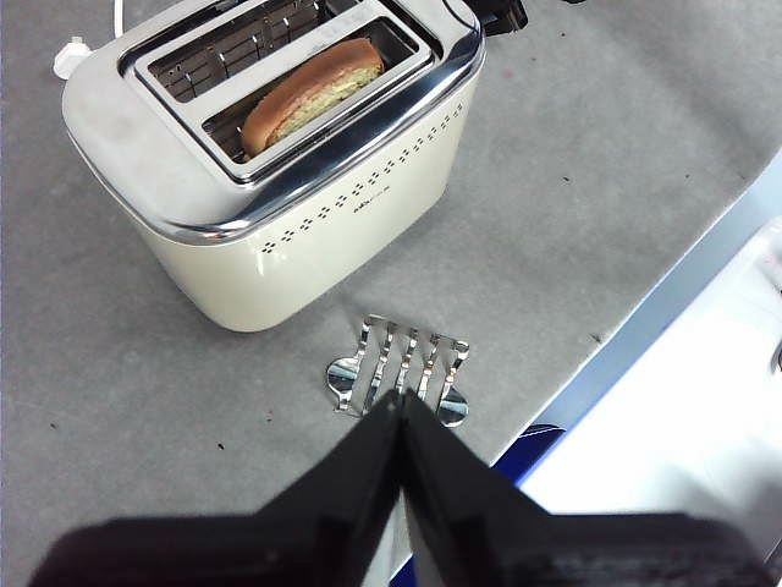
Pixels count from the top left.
Check the length of the bread. Give it in inches. A rough figure will do.
Answer:
In real life, the bread is about 4 inches long.
